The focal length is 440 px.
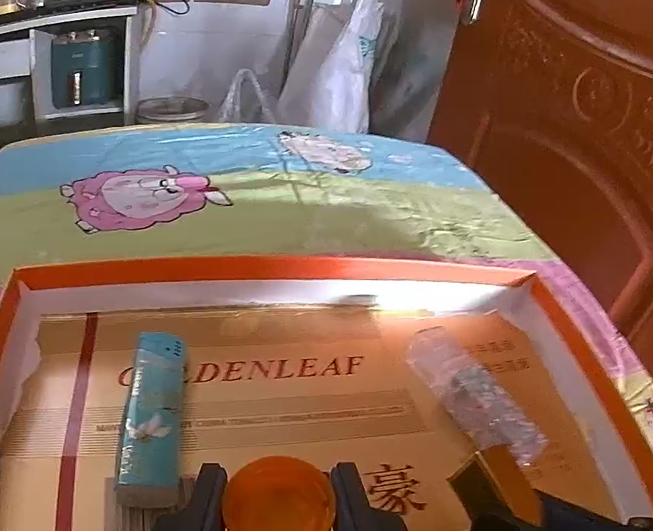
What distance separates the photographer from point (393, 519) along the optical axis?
8.6cm

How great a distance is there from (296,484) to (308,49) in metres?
1.473

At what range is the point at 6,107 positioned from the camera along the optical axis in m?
1.338

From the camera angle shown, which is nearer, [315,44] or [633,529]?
[633,529]

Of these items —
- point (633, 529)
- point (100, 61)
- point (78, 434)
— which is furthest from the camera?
point (100, 61)

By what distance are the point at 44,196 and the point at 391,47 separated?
1.448 m

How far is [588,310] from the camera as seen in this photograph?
315 mm

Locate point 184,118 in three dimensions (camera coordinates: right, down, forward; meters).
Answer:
(-0.511, -0.579, 1.550)

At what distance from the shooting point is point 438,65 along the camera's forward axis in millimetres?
1315

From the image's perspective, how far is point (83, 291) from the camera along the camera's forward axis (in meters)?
0.191

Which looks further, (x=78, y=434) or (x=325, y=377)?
(x=325, y=377)

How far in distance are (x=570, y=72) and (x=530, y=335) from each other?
57.9cm

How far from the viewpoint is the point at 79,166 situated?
346 millimetres

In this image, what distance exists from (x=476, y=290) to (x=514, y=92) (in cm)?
64.5

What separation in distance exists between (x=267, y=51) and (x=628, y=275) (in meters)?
1.686

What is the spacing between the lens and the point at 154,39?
60.69 inches

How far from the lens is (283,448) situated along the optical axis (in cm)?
16.1

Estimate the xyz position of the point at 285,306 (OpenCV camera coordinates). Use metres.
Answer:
(-0.021, 0.021, 0.229)

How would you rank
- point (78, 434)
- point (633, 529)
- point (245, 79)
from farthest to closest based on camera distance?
point (245, 79) > point (78, 434) > point (633, 529)

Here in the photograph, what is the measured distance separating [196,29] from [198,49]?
8.9 cm

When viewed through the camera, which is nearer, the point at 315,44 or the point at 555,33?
the point at 555,33

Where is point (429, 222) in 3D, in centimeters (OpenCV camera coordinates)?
(8.6, -3.8, 36.4)

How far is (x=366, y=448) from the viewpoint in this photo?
0.550ft
